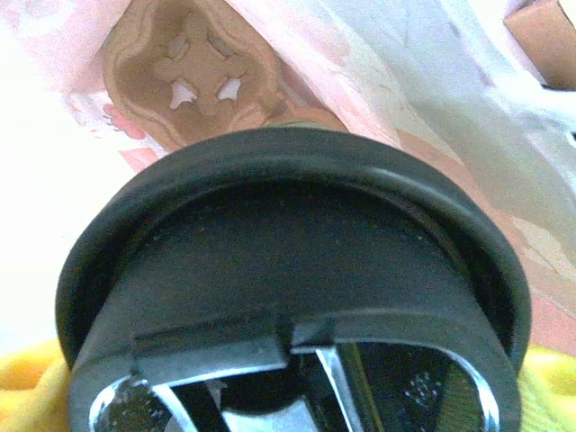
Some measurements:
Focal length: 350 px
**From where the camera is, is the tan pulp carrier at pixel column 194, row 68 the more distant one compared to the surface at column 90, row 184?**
no

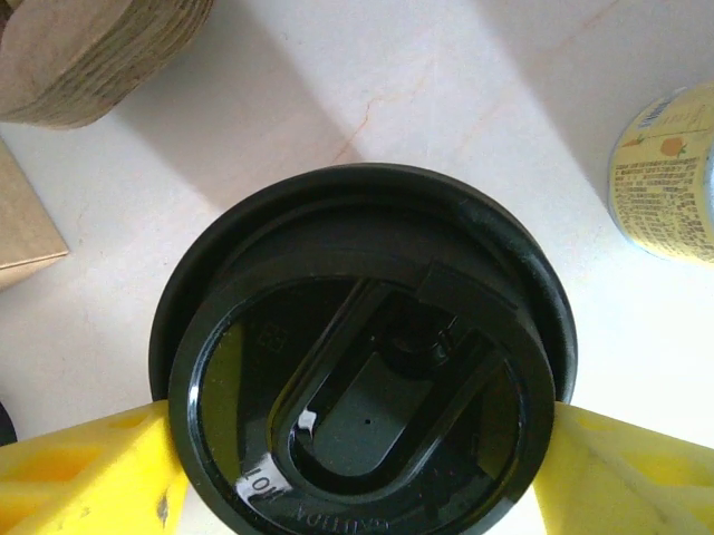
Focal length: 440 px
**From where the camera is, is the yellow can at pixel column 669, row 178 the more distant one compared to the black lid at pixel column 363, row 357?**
yes

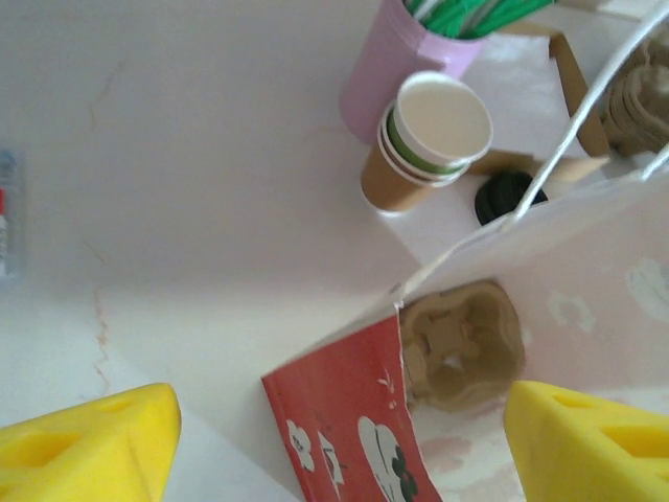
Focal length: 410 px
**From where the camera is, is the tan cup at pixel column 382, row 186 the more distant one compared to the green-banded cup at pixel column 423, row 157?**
yes

